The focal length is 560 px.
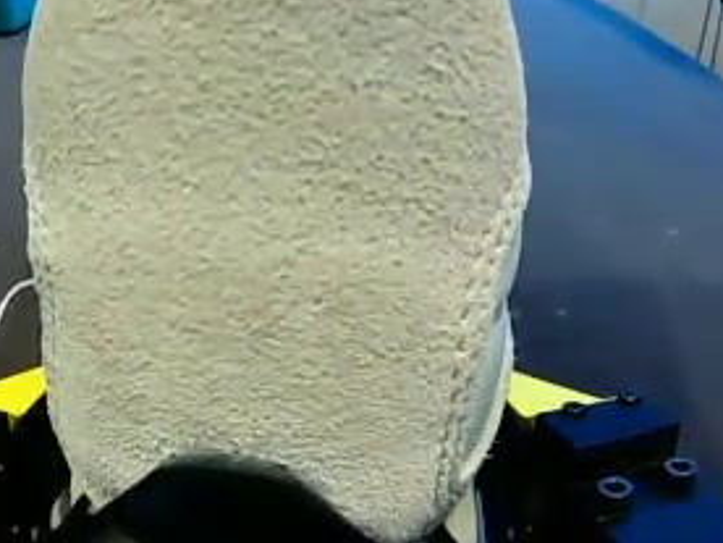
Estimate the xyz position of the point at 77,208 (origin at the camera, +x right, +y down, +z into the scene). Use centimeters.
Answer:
(-3.2, -0.6, 5.7)

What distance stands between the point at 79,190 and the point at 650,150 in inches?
11.82

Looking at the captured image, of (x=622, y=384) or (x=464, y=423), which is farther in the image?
(x=622, y=384)

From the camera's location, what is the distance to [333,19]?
51 mm

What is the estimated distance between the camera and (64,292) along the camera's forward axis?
60mm

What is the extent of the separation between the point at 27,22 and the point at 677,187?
1.685 feet

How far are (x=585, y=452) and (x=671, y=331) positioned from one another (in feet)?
0.398

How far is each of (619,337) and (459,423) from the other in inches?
4.77

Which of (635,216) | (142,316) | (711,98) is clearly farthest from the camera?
(711,98)

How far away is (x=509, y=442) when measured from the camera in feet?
0.296

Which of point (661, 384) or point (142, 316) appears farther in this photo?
point (661, 384)

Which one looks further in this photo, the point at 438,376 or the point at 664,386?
the point at 664,386

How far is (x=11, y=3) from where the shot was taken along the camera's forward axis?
359 millimetres

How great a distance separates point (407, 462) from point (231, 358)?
26mm

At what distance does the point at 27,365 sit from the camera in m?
0.135

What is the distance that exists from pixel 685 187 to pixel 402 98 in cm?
25.3

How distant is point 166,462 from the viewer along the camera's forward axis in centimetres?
6.5

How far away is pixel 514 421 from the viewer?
0.295 feet

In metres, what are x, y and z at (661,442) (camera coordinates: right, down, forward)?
(0.048, 0.029, 0.077)

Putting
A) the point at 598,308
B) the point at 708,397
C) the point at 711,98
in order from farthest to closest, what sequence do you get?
the point at 711,98, the point at 598,308, the point at 708,397

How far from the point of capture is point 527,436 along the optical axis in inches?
3.41

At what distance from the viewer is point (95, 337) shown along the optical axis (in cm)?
6.1

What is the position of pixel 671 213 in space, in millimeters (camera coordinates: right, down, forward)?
(144, -19, 227)
